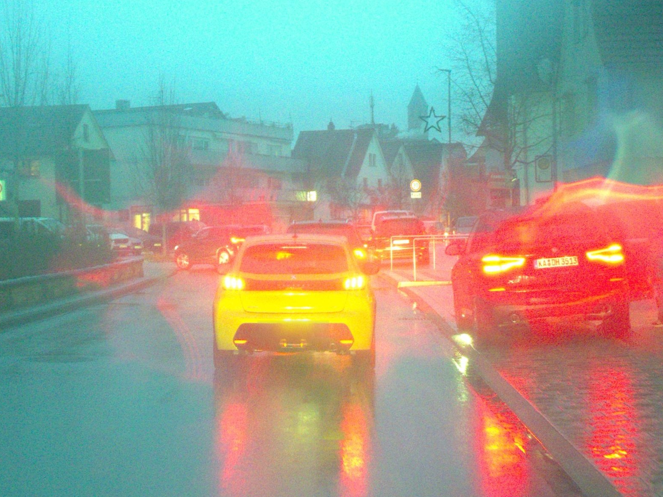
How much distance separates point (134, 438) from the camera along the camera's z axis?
34.4ft

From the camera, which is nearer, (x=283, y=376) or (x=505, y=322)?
(x=283, y=376)

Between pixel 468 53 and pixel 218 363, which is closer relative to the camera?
pixel 218 363

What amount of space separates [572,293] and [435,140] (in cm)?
6060

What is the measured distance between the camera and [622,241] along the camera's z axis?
56.0 ft

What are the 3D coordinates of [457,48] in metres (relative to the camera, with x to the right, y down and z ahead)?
(1.92, -3.04, 22.27)

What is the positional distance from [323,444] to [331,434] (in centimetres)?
13

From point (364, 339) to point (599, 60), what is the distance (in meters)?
25.1

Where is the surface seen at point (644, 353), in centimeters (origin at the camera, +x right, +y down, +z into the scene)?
(346, 116, 1616)

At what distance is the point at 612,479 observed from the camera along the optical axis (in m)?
8.68

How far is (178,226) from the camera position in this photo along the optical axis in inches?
2507

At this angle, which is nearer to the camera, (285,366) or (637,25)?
(285,366)

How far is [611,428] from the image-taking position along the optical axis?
35.4ft

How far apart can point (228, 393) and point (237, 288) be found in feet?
3.52

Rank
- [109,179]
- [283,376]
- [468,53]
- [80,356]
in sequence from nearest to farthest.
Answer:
1. [283,376]
2. [80,356]
3. [468,53]
4. [109,179]

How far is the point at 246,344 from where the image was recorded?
574 inches

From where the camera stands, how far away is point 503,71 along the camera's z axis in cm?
2258

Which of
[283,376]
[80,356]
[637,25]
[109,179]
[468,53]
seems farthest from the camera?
[109,179]

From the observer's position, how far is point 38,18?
30.3 metres

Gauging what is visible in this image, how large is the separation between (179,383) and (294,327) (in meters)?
1.31

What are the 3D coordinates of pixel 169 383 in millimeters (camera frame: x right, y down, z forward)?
(-1549, 1282, 13912)

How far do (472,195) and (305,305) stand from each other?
63.3 m

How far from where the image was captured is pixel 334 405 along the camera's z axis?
14.6m
